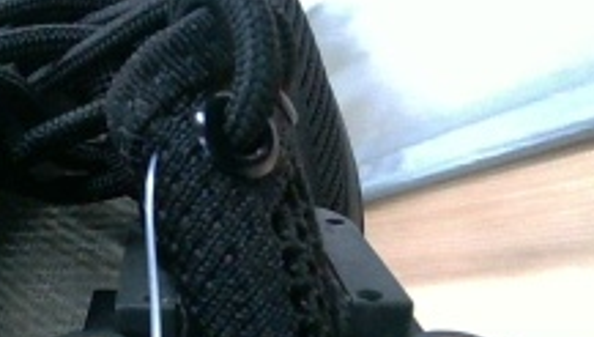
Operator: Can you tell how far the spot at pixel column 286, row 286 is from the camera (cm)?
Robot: The camera is 7.4 centimeters from the spot at pixel column 286, row 286.
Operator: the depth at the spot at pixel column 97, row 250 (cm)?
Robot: Looks like 10.5 centimeters.
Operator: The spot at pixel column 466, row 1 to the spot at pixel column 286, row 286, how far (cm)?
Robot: approx 33.3 centimeters
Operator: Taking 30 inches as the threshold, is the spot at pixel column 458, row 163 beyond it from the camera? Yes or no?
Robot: no
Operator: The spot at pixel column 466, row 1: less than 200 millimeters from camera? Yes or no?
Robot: no
